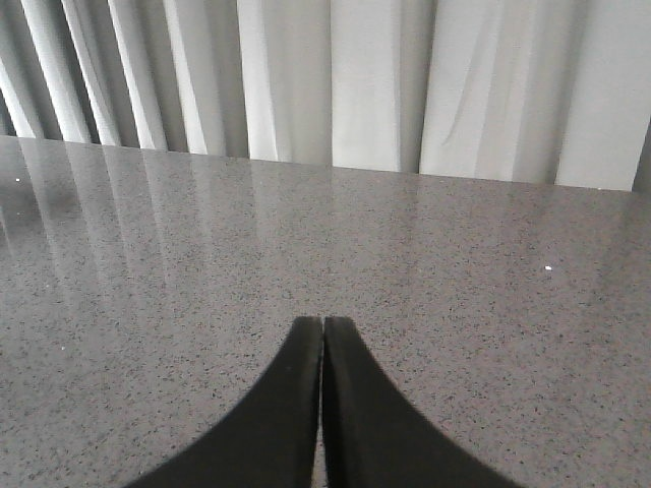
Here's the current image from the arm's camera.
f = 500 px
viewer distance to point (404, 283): 51 cm.
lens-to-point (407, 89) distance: 69 cm.
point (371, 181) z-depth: 72 cm.
